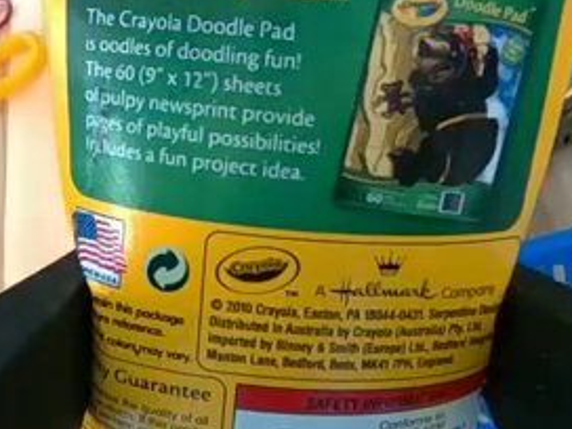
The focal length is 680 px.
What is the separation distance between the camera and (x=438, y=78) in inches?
3.01

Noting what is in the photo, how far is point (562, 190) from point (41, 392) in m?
0.234

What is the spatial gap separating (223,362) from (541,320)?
1.53 inches

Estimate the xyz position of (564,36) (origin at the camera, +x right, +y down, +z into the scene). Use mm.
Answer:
(31, -20, 79)

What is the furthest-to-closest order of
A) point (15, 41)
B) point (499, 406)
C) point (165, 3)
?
1. point (15, 41)
2. point (499, 406)
3. point (165, 3)

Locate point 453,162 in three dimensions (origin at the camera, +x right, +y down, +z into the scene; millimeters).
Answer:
(19, -6, 81)

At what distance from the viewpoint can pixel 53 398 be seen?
0.268 feet

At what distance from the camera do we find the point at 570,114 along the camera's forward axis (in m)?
0.243

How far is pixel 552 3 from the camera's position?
7.7 centimetres

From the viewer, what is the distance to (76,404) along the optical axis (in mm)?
90

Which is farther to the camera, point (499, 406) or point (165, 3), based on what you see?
point (499, 406)

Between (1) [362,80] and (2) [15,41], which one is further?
(2) [15,41]

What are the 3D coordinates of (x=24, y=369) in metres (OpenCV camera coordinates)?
(-0.028, 0.017, 0.072)

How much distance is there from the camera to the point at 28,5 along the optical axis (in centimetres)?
43.6

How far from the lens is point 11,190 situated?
370 millimetres

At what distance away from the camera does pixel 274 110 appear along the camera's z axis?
7.6cm

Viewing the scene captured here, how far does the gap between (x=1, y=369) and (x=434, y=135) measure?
52 millimetres

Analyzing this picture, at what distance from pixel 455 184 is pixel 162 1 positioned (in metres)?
0.039

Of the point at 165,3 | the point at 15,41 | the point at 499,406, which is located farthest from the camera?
the point at 15,41

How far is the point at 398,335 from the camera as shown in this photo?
0.087 m

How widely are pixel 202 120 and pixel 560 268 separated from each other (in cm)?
16.8
